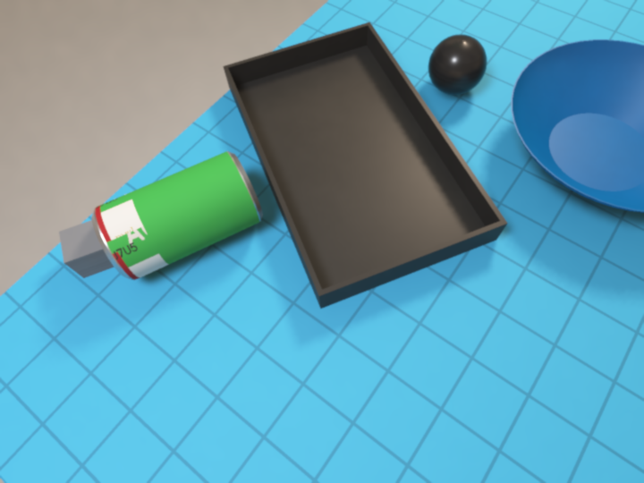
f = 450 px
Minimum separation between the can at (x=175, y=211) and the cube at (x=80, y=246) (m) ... 0.005
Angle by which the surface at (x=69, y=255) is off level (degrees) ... 1
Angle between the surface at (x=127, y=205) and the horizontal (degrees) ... 10
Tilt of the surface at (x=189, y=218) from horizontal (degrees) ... 45
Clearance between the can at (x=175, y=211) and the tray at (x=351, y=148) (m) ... 0.017
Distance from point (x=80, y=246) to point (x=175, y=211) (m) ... 0.093
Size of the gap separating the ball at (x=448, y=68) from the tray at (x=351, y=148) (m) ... 0.025
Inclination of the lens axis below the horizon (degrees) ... 62
